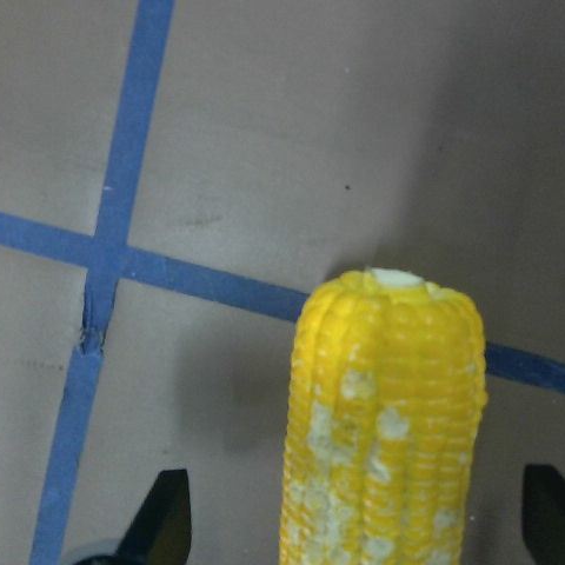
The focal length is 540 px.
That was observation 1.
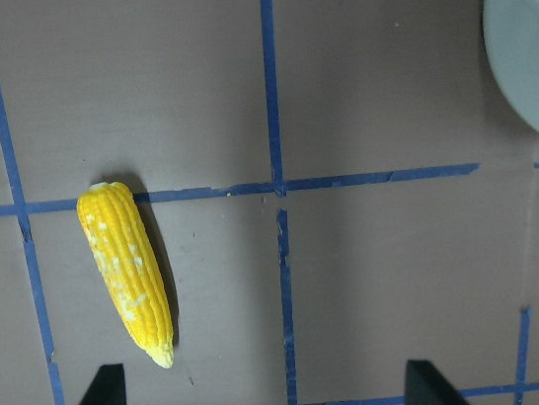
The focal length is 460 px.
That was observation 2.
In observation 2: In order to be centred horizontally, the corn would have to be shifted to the right.
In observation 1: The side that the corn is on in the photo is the right.
